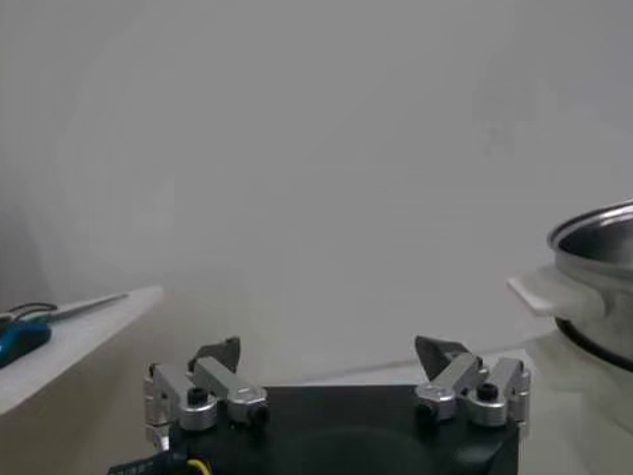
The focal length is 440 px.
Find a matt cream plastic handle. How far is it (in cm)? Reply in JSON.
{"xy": [557, 297], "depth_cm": 32.3}
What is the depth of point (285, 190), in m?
0.69
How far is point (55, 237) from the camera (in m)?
0.77
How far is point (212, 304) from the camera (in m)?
0.74
